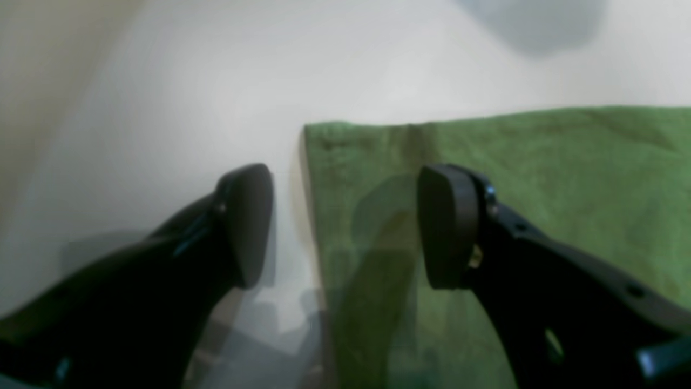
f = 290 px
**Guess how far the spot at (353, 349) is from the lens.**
11.6 centimeters

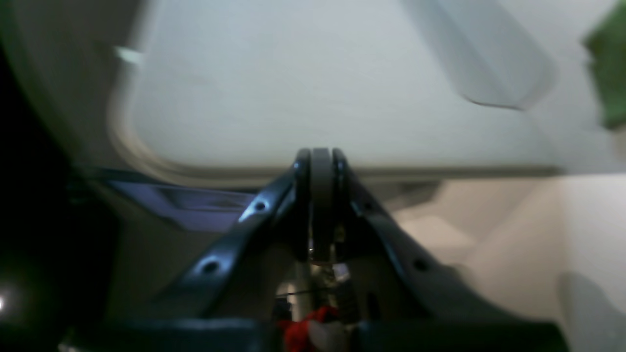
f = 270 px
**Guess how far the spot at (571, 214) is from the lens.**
31.3 centimeters

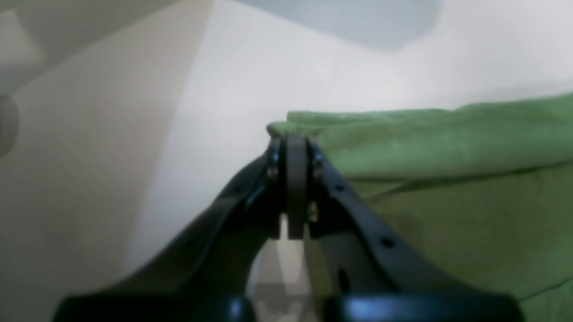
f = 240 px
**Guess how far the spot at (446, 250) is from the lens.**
16.9 centimeters

